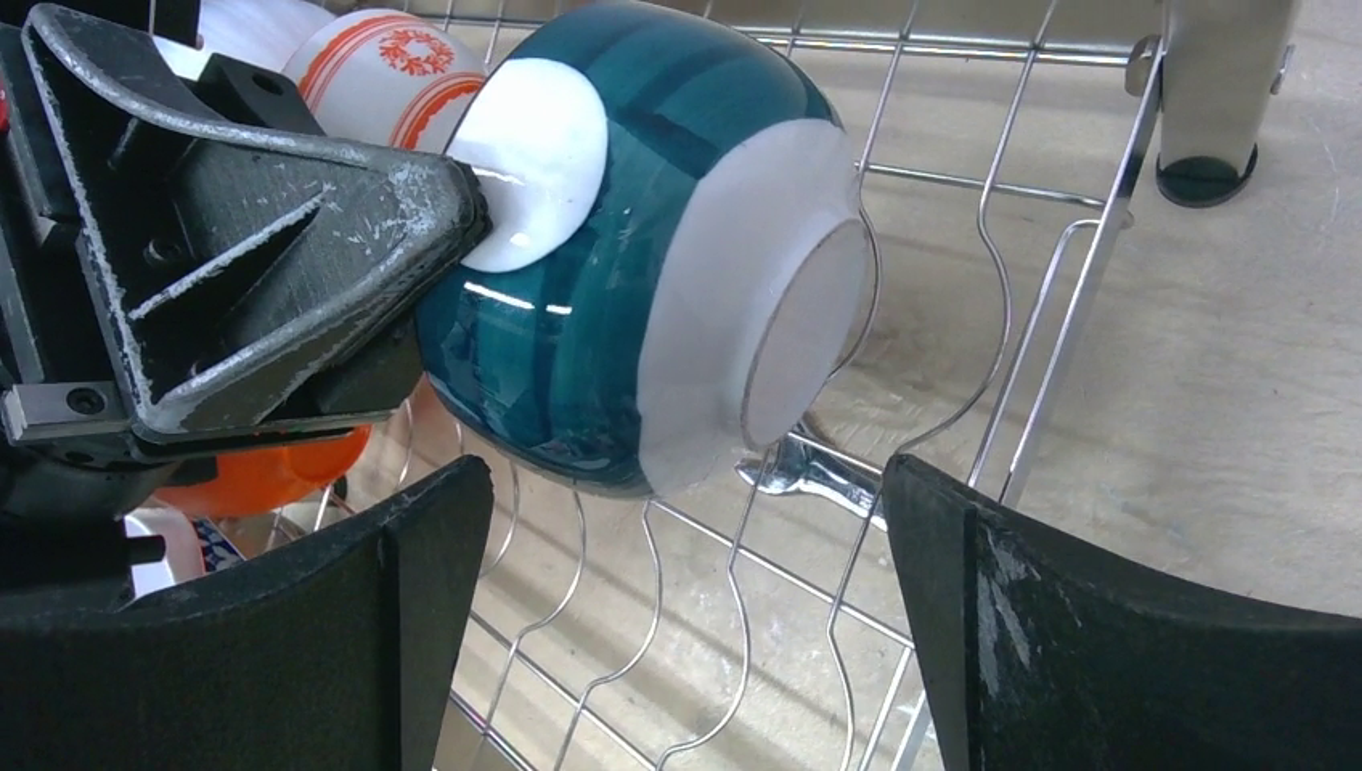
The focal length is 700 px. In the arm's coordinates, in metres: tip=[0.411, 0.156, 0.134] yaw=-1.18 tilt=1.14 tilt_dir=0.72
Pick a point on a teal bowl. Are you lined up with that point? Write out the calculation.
Teal bowl: at (636, 336)
Going straight down, the gripper lands at: (686, 468)
Gap right in the picture ~ 0.009 m, after correcting for the viewing angle (in raw pixels, the point is left of the landing spot)
Gap up in the picture ~ 0.022 m
Picture right, in the arm's axes = (cos(yaw), sin(yaw)) = (cos(-1.18), sin(-1.18)) = (0.381, -0.925)
Picture up, in the arm's axes = (-sin(yaw), cos(yaw)) = (0.925, 0.381)
Move = gap right * picture right + gap up * picture up = 0.009 * (0.381, -0.925) + 0.022 * (0.925, 0.381) = (0.024, 0.000) m
New position = tip + move = (0.411, 0.156) + (0.024, 0.000) = (0.435, 0.156) m
Length of the move = sqrt(0.024**2 + 0.000**2) = 0.024 m
Lined up (within 0.02 m)? 0.024 >= 0.02, so no
